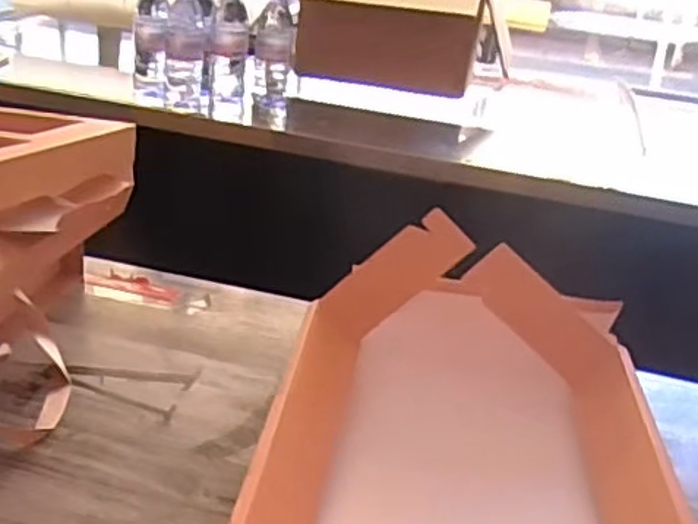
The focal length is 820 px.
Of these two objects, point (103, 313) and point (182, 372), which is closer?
point (182, 372)

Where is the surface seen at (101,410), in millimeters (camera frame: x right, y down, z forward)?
(-215, 129, 696)

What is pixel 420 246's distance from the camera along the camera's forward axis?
80.4 cm

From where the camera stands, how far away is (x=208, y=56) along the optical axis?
1263mm

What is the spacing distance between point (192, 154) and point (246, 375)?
3.660 feet

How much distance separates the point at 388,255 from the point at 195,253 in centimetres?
115.3

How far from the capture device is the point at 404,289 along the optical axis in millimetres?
801

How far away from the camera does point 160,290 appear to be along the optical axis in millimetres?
910

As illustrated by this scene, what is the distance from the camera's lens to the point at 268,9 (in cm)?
124.8

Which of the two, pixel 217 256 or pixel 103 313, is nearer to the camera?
pixel 103 313

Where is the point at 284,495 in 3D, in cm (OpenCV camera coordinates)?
(-4.5, 16.2, 56.1)

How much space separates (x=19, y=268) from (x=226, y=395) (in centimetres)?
23.5

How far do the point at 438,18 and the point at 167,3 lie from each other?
44.1 centimetres

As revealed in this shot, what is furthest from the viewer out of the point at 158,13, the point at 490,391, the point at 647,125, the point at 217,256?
the point at 647,125

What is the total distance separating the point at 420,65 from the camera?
1412mm

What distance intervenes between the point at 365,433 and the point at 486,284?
182 mm

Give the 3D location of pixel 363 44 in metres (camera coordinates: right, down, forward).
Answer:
(0.024, -0.369, 1.405)

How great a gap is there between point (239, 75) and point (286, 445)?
0.821m

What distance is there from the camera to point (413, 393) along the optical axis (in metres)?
0.789

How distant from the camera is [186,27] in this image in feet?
4.037

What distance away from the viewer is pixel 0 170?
1.810ft

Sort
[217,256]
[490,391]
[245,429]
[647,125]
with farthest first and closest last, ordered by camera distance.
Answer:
[647,125] → [217,256] → [490,391] → [245,429]

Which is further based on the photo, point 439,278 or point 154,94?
point 154,94
